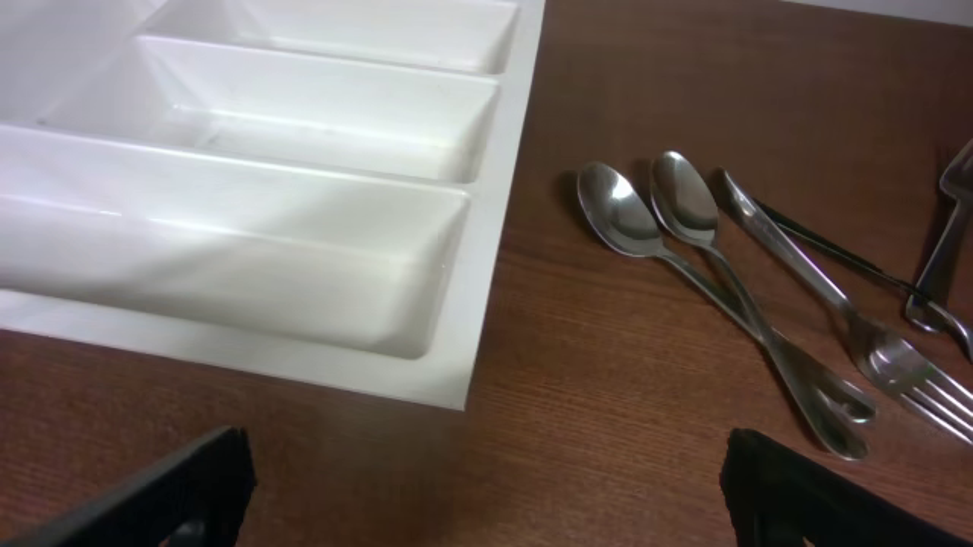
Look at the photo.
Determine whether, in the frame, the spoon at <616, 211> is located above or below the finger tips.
above
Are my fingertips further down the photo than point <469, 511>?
no
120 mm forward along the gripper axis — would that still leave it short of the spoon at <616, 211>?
yes
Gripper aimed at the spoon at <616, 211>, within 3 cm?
no
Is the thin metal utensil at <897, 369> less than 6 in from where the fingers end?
no
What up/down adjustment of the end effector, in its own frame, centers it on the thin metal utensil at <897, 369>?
77 mm down
